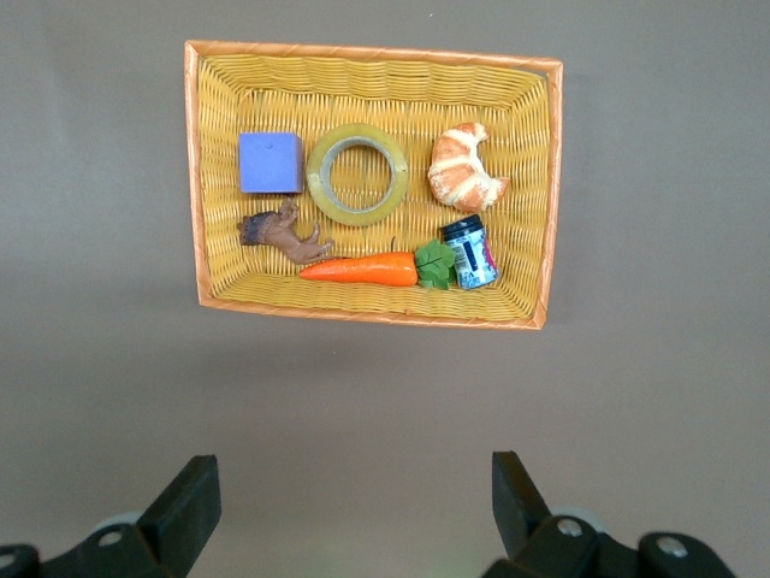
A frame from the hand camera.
When the brown toy animal near [268, 228] is dragged toward the photo's centre, which side of it trails, left or right?
left
Stitching this image onto the right end of a panorama, would the brown toy animal near [268, 228] sit nearer the stitch line than the far edge?
yes
Which should you avoid if you want the larger object, the purple cube near [271, 155] or the yellow tray near [301, 89]?
the purple cube
Suppose the photo is turned upside down. Does the brown toy animal near [268, 228] end up nearer the top than the tape near [349, 135]?
yes
If the tape near [349, 135] were laid flat and centered on top of the yellow tray near [301, 89], would it overhang the edges?
no
